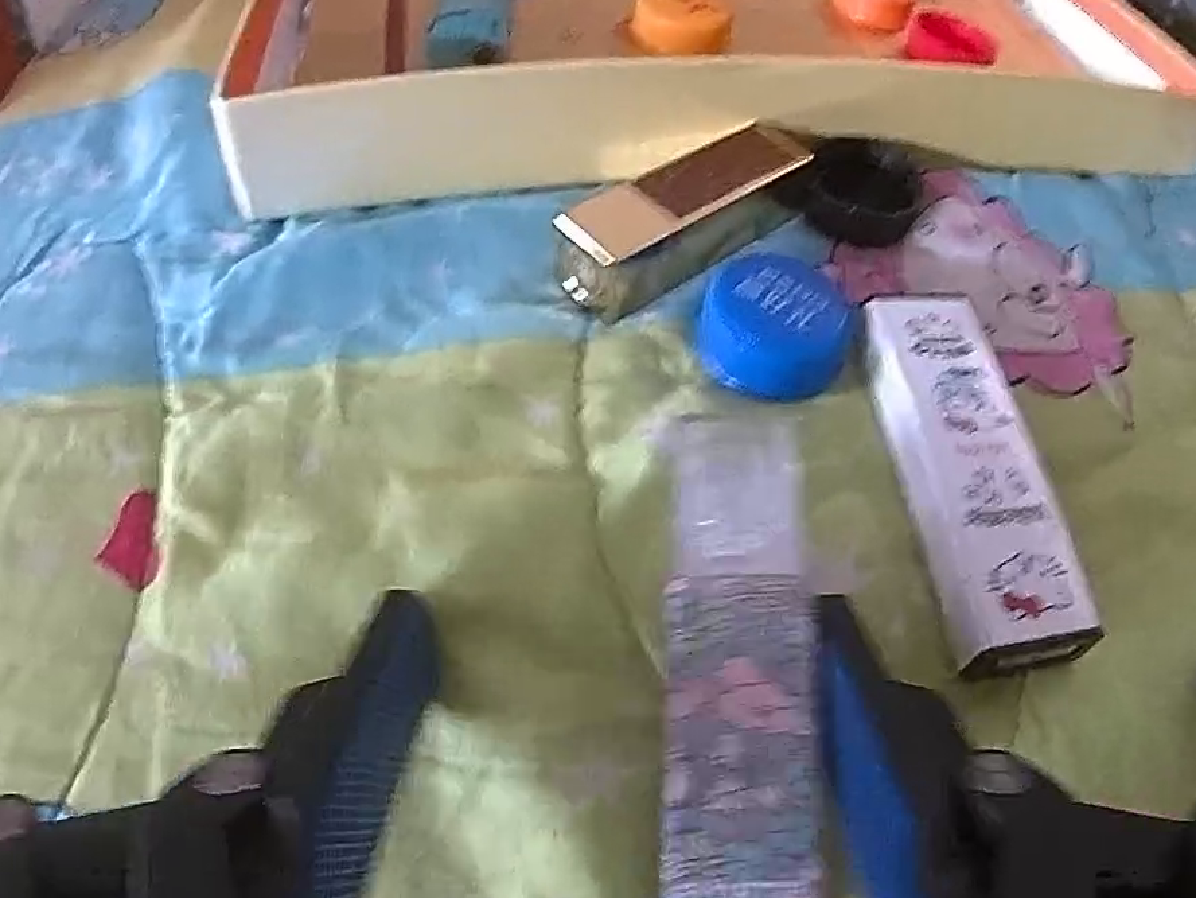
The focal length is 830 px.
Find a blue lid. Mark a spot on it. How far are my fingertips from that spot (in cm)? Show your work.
Where the fingertips would meet: at (621, 612), depth ≈ 13.1 cm
Blue lid: at (775, 326), depth ≈ 15.1 cm
Ahead = object depth - fingertip depth = 15.1 - 13.1 = 2.0 cm
Right of the fingertips ≈ 2.8 cm
Down from the fingertips ≈ -4.8 cm
Distance = √(ahead² + right² + down²) = √(2.0² + 2.8² + (-4.8)²) = 5.9 cm
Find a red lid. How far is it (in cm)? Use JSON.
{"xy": [955, 41], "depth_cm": 24.0}
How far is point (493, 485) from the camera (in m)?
0.140
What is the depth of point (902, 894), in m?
0.069
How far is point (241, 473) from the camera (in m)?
0.136
